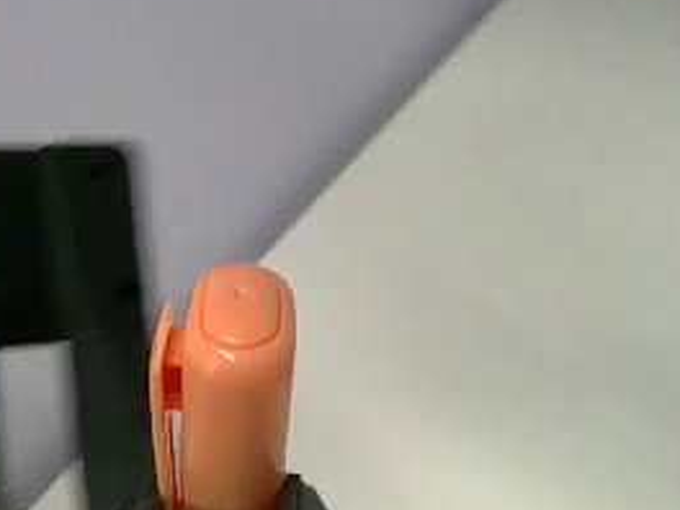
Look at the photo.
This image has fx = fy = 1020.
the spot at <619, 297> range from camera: 21.1 inches
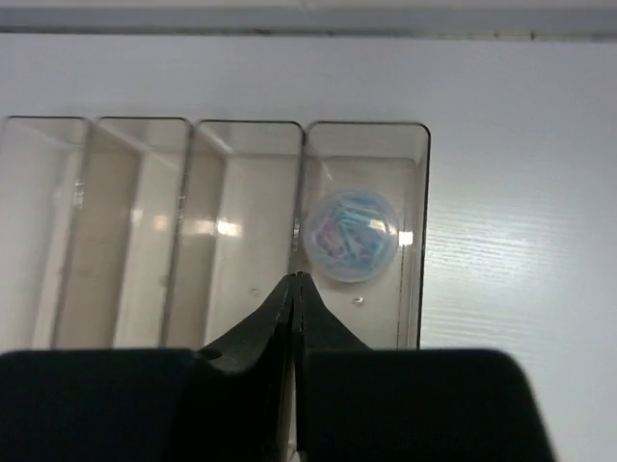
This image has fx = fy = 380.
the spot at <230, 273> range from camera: 11.6 inches
